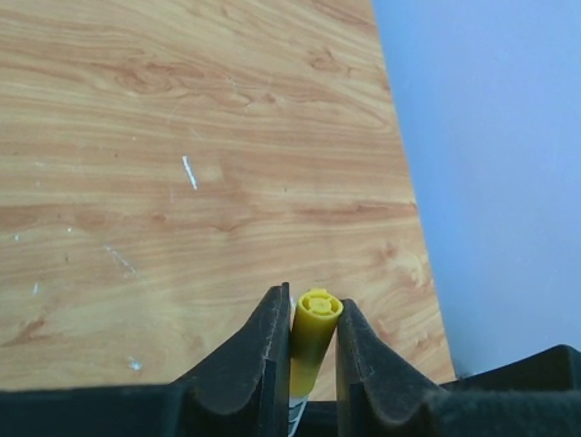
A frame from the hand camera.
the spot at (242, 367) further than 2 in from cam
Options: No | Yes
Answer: Yes
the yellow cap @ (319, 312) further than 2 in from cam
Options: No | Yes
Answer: Yes
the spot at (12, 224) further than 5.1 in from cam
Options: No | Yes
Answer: Yes
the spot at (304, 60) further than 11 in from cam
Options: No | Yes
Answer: Yes
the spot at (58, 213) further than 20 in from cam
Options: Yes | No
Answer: No
